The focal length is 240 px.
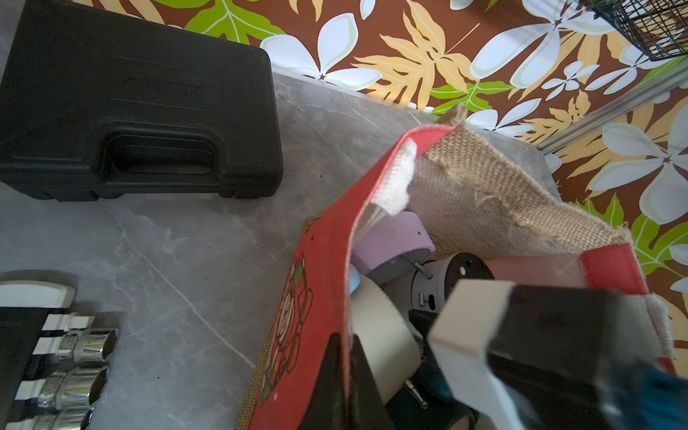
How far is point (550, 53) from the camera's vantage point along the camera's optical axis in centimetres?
46.6

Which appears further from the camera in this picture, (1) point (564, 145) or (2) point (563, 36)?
(1) point (564, 145)

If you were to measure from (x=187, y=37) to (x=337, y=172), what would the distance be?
0.802 ft

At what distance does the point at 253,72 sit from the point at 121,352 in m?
0.312

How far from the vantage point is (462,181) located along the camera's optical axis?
0.527 feet

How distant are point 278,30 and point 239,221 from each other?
296mm

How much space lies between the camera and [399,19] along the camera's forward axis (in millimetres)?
388

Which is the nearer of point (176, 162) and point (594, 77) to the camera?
point (176, 162)

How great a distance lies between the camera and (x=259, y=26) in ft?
1.239

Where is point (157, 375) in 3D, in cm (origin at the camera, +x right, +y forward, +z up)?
(-17.3, 22.5, -14.3)

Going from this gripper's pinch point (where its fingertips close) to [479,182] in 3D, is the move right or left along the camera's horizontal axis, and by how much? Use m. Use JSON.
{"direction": "right", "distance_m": 0.089}

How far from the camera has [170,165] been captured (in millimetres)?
266

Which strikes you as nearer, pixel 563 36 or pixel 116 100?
pixel 116 100

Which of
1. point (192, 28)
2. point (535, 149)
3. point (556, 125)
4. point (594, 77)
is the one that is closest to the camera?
point (192, 28)

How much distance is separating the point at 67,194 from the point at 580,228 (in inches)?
16.83

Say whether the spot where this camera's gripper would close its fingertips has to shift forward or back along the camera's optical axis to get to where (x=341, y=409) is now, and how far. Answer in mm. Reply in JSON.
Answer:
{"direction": "back", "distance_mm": 31}

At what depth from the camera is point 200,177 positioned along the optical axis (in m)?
0.263

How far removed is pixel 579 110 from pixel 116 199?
0.971 metres

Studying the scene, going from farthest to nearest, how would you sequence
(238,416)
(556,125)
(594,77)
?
(556,125), (594,77), (238,416)

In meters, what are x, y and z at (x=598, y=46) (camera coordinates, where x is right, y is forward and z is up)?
(0.496, 0.464, 0.301)

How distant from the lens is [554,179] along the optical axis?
0.742m

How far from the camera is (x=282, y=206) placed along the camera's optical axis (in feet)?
1.087

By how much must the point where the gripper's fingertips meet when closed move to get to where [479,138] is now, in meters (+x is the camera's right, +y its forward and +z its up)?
(0.073, 0.032, 0.087)

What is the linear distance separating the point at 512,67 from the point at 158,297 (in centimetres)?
68.5

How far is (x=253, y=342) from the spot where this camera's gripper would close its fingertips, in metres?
0.213

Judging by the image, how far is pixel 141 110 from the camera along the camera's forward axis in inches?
9.27

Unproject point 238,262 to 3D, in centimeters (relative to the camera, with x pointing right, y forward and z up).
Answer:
(-12.3, 28.6, -5.5)
